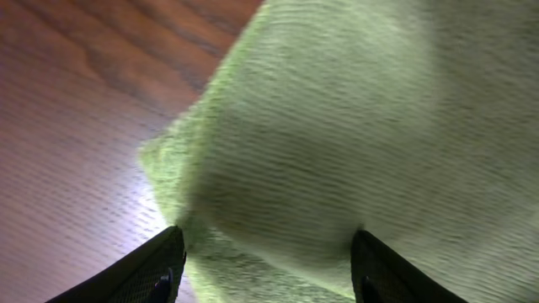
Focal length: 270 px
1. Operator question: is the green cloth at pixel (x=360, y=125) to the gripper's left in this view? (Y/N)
N
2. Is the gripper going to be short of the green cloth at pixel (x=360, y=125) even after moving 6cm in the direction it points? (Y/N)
N
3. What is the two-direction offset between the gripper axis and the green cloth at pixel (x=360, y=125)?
3.9cm to the right, then 3.3cm up
